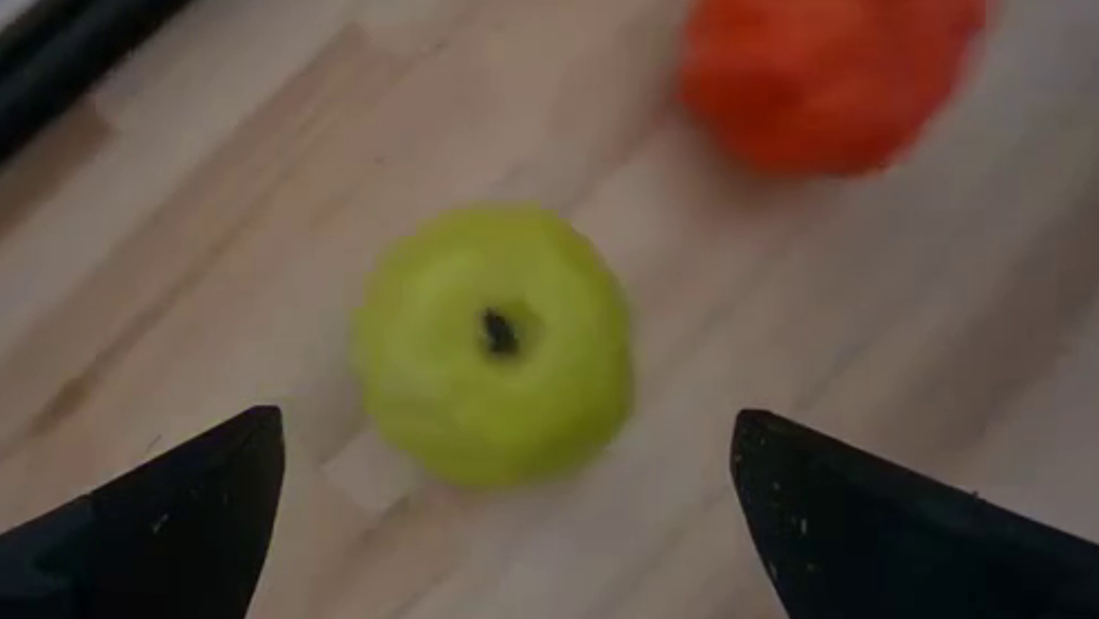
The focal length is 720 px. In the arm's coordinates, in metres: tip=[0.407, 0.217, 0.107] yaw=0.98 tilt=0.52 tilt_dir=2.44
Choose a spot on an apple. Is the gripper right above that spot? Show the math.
Apple: pixel (492, 344)
Going straight down, the gripper lands at: (487, 448)
Gap right in the image ≈ 0.000 m
Gap up in the image ≈ 0.023 m
Image right, in the arm's axes = (cos(yaw), sin(yaw)) = (cos(0.98), sin(0.98)) = (0.557, 0.830)
Image up, in the arm's axes = (-sin(yaw), cos(yaw)) = (-0.830, 0.557)
Move = gap right × image right + gap up × image up = 0.000 × (0.557, 0.830) + 0.023 × (-0.830, 0.557) = (-0.019, 0.013) m
Goal = tip + move = (0.407, 0.217) + (-0.019, 0.013) = (0.388, 0.230) m
Length of the move = √((-0.019)² + 0.013²) = 0.023 m
Lined up (within 0.02 m)? 0.023 ≥ 0.02, so no
